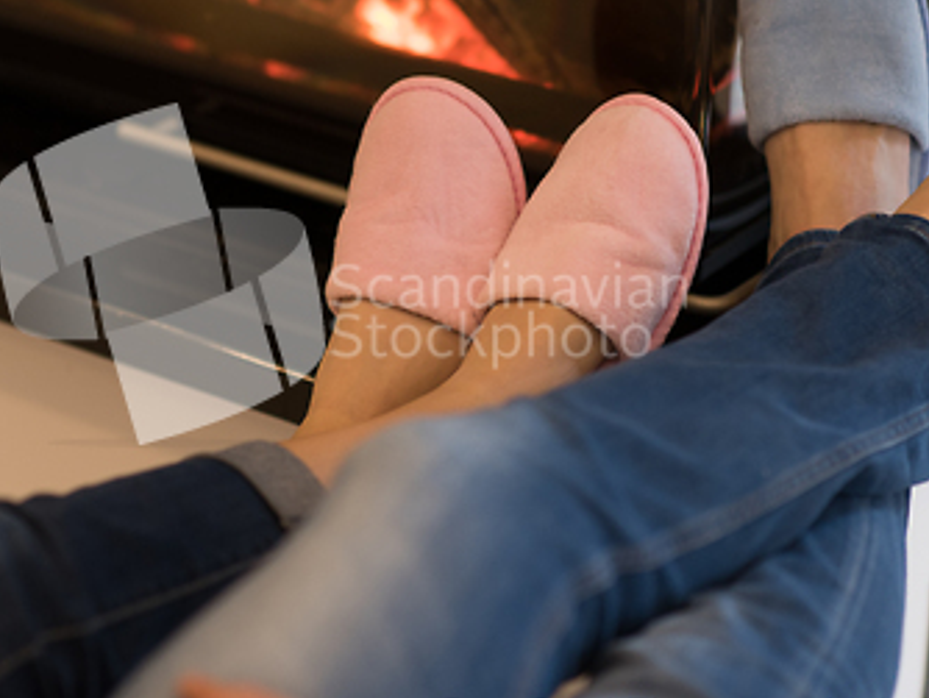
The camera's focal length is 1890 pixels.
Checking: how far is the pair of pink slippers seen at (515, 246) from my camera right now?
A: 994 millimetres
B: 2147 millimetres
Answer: A
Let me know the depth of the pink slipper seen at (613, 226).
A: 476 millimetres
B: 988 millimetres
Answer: B
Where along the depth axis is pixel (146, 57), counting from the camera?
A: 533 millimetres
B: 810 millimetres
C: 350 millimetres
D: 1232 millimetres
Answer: D
